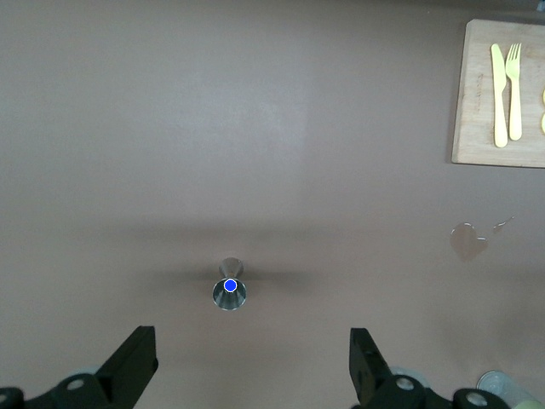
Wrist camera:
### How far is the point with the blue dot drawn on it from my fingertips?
343mm.

